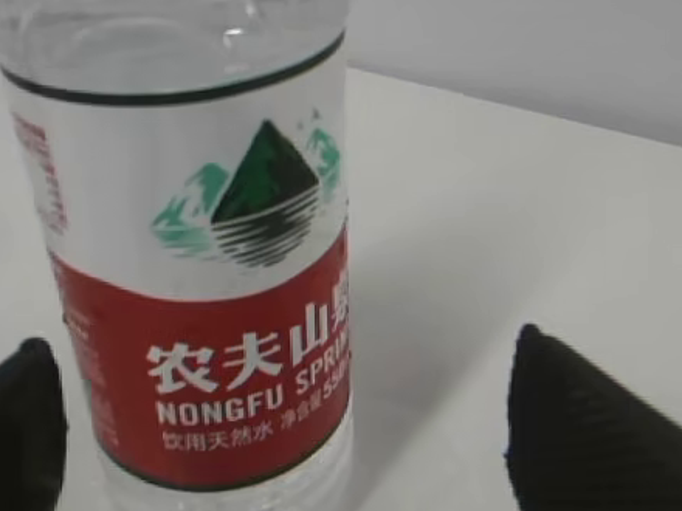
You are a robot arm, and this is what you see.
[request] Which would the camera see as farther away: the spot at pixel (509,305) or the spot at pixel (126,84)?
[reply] the spot at pixel (509,305)
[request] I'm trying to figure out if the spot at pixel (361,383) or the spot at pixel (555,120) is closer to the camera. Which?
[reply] the spot at pixel (361,383)
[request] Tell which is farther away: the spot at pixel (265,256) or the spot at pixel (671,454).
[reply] the spot at pixel (265,256)
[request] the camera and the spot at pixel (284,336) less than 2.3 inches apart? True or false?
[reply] false
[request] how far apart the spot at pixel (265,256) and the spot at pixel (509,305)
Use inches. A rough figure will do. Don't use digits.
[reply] six inches
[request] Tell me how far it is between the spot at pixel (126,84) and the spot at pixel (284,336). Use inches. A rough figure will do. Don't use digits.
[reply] two inches
